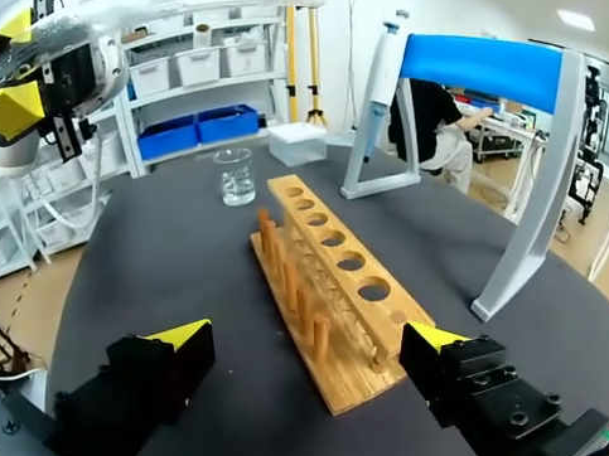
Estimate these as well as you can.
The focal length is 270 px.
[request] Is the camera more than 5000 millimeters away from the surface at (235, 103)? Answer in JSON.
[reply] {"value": false}
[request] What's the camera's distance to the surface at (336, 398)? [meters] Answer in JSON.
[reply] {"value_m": 0.165}
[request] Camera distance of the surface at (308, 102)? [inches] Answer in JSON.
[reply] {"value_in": 90.5}
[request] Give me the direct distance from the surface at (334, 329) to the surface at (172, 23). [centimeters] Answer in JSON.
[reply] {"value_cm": 198.2}
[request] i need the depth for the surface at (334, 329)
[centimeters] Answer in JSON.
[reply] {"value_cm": 21.9}
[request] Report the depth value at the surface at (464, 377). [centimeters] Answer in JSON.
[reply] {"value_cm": 5.7}
